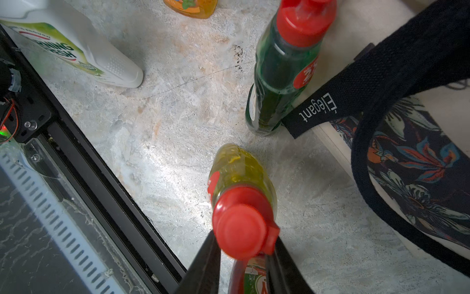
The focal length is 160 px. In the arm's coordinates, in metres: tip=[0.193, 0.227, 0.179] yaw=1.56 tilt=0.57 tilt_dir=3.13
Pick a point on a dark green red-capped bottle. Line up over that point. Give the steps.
Dark green red-capped bottle: at (287, 48)
Going straight down, the gripper lands at: (240, 239)
Error right in the picture ≈ 0.027 m
Error up in the picture ≈ 0.105 m
Picture right, in the arm's axes = (cos(yaw), sin(yaw)) = (cos(1.56), sin(1.56)) = (0.011, 1.000)
Picture up, in the arm's axes = (-sin(yaw), cos(yaw)) = (-1.000, 0.011)
Move = error right × picture right + error up × picture up = 0.027 × (0.011, 1.000) + 0.105 × (-1.000, 0.011) = (-0.105, 0.028) m
Goal = tip + move = (0.193, 0.227) + (-0.105, 0.028) = (0.088, 0.255) m
Distance to move = √((-0.105)² + 0.028²) = 0.109 m
Already lined up (within 0.02 m)? 0.109 ≥ 0.02, so no
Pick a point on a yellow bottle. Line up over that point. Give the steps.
Yellow bottle: at (188, 9)
Going straight down, the gripper lands at: (240, 239)
Error right in the picture ≈ -0.089 m
Error up in the picture ≈ 0.275 m
Picture right, in the arm's axes = (cos(yaw), sin(yaw)) = (cos(1.56), sin(1.56)) = (0.011, 1.000)
Picture up, in the arm's axes = (-sin(yaw), cos(yaw)) = (-1.000, 0.011)
Move = error right × picture right + error up × picture up = -0.089 × (0.011, 1.000) + 0.275 × (-1.000, 0.011) = (-0.276, -0.086) m
Goal = tip + move = (0.193, 0.227) + (-0.276, -0.086) = (-0.083, 0.141) m
Distance to move = √((-0.276)² + (-0.086)²) = 0.289 m
Already lined up (within 0.02 m)? 0.289 ≥ 0.02, so no
